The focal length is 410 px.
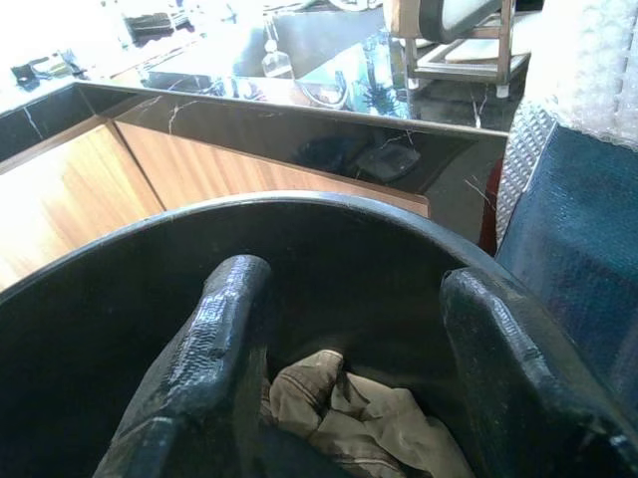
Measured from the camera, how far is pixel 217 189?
91.0 cm

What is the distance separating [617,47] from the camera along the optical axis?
16.7cm

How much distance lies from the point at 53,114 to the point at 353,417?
43.89 inches

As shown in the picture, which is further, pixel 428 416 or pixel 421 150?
pixel 421 150

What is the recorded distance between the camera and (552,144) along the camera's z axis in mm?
249

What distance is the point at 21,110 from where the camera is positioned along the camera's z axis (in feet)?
3.173

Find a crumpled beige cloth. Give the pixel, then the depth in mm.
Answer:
(349, 407), 259 mm

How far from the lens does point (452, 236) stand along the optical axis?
14.2 cm

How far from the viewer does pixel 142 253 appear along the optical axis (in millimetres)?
209

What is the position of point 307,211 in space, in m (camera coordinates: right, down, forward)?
(-0.007, -0.011, 0.176)

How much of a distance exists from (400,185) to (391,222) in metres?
0.326

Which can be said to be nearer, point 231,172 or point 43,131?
point 231,172

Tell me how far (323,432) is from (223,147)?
0.627 metres

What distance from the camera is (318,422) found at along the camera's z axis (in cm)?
24.7

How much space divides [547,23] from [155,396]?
0.234 m

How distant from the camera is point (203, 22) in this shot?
1146mm

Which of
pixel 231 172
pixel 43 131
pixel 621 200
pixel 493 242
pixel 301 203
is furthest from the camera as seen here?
pixel 43 131

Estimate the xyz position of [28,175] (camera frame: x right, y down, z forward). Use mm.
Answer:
(-737, -154, 1001)
